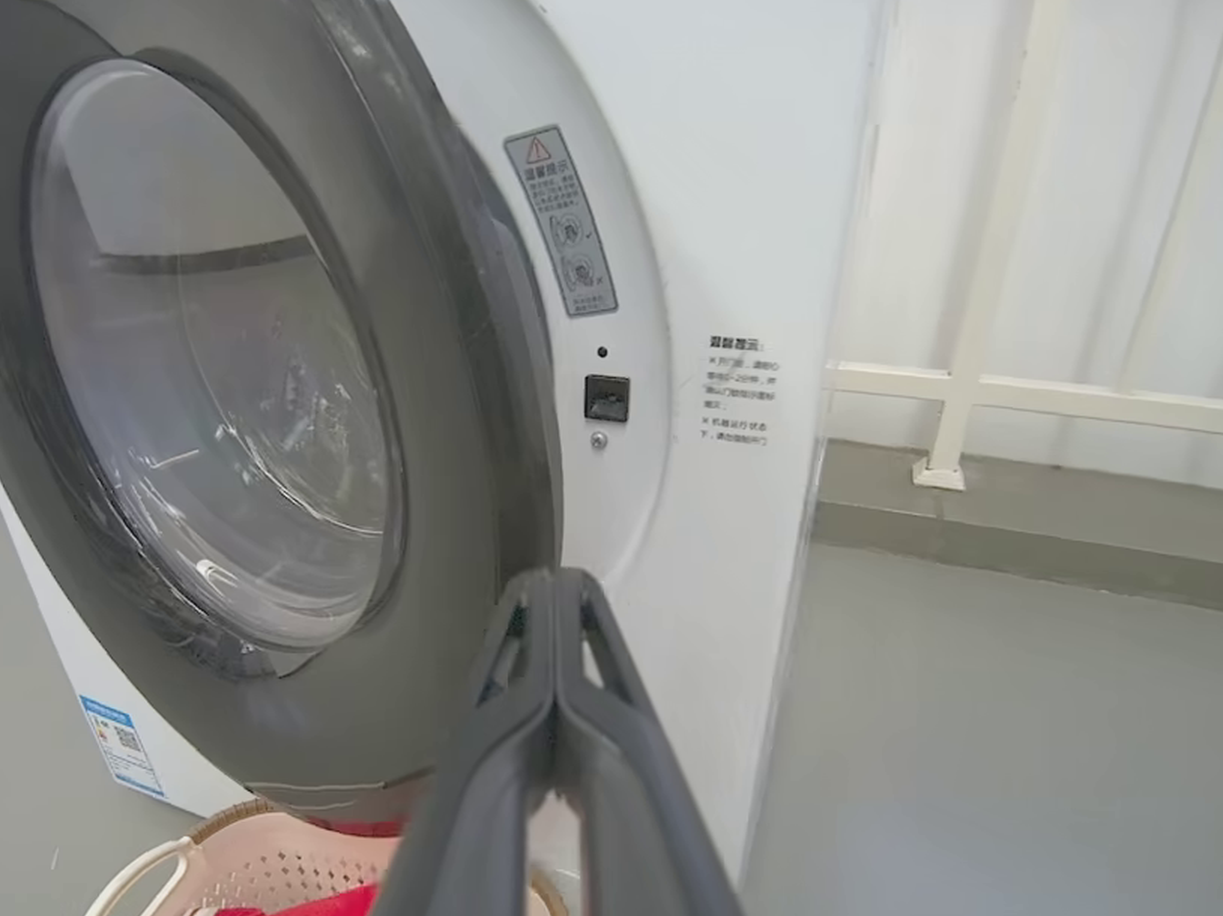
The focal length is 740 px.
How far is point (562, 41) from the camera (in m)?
0.287
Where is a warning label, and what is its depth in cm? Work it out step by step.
Pixel: (562, 218)
Opposite edges: (530, 131), (599, 314)
Span in pixels = √((599 − 530)² + (314 − 131)²) = 196 px
Actual span ≈ 8.4 cm
Distance from the camera = focal length × actual span / span in pixels = 740 × 8.4 / 196 = 31.7 cm
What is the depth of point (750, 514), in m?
0.340
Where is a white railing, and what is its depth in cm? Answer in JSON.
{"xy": [998, 203], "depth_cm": 100.9}
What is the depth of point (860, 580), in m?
1.105
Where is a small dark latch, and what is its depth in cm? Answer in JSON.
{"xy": [607, 398], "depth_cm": 36.2}
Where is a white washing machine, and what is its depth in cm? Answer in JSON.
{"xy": [757, 128], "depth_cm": 27.2}
